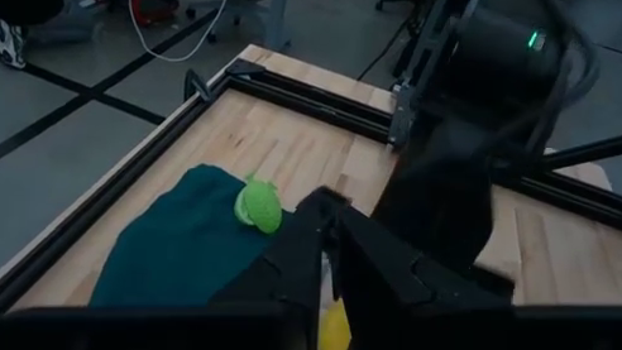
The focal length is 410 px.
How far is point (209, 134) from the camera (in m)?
0.652
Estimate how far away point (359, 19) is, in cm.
354.1
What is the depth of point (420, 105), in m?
0.254
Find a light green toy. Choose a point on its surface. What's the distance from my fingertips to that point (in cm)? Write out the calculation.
Where the fingertips would meet: pixel (328, 228), depth ≈ 11.0 cm
Light green toy: pixel (258, 209), depth ≈ 50.8 cm
Forward = object depth − fingertip depth = 50.8 − 11.0 = 39.8 cm
Right of the fingertips ≈ -5.0 cm
Down from the fingertips ≈ 4.6 cm
Distance = √(forward² + right² + down²) = √(39.8² + (-5.0)² + 4.6²) = 40.4 cm
